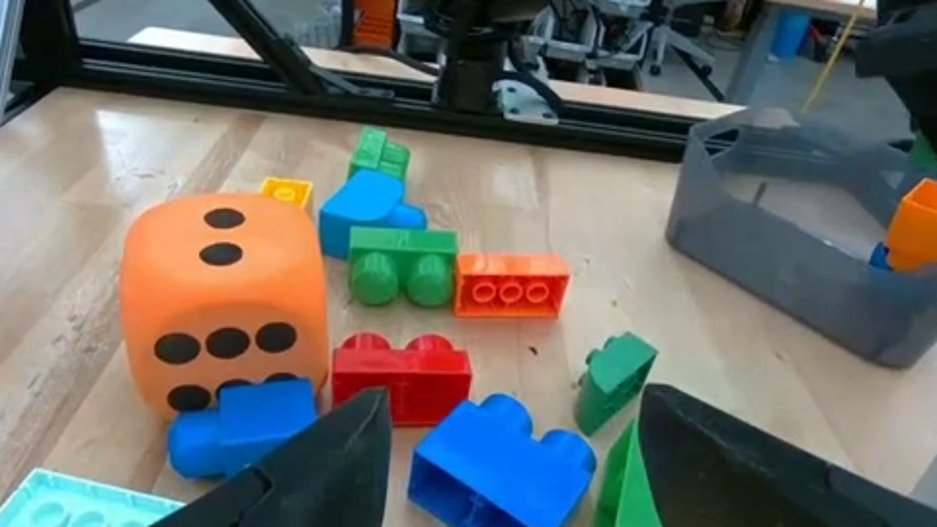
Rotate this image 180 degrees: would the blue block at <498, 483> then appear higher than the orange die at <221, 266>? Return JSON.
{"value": "yes"}
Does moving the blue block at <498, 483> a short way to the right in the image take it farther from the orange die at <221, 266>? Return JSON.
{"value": "yes"}
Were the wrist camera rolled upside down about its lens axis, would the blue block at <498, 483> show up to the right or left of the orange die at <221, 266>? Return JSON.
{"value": "left"}
